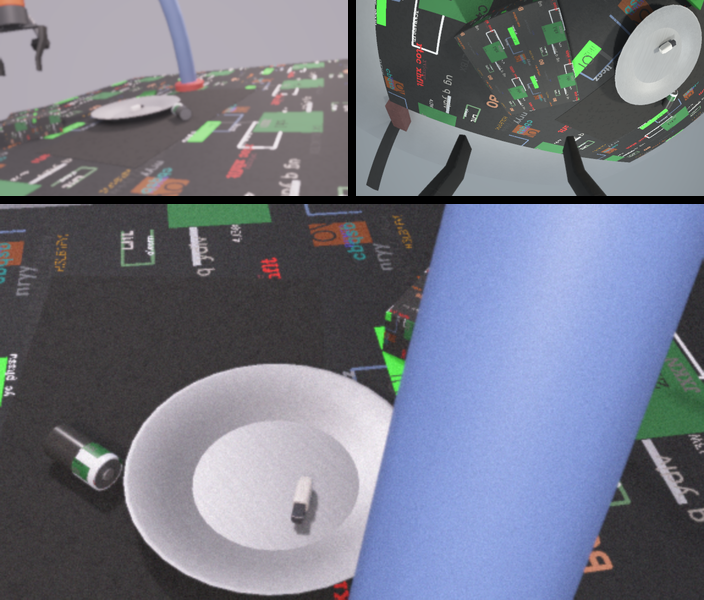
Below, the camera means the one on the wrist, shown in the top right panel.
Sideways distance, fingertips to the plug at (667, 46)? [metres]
0.227 right
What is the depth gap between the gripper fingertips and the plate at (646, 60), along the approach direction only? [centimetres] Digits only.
12.4
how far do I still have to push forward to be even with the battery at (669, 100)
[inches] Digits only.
4.7
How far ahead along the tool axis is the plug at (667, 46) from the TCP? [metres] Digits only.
0.107
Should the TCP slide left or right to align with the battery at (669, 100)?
right
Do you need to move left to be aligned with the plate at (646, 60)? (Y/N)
N
